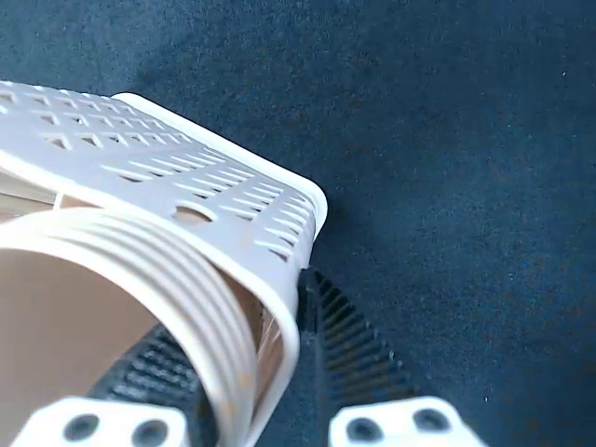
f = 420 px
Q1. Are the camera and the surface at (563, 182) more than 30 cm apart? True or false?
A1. False.

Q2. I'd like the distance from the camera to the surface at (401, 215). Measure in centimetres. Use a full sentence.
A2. The range from the camera to the surface at (401, 215) is 23.6 cm.

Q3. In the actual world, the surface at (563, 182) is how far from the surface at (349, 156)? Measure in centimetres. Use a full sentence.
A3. The direct distance between the surface at (563, 182) and the surface at (349, 156) works out to 11.0 cm.

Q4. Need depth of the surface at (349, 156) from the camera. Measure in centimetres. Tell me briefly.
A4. The camera depth at the surface at (349, 156) is 23.2 cm.

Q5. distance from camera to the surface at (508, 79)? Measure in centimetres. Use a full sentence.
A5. The distance between the lens and the surface at (508, 79) is 21.1 cm.

